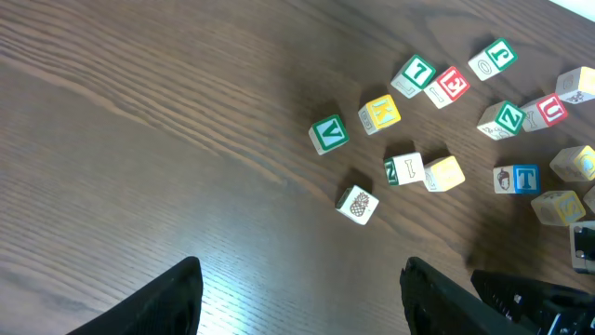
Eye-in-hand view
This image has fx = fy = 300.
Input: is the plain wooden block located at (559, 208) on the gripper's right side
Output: Yes
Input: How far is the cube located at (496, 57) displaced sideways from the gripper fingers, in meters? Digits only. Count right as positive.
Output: +0.221
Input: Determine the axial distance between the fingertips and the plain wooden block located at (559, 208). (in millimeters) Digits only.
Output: 203
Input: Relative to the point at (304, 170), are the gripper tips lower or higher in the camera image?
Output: Lower
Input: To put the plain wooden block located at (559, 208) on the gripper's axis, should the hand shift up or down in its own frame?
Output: down
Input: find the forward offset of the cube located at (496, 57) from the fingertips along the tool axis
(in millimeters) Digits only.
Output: 285
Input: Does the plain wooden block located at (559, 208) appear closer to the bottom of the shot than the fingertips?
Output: No
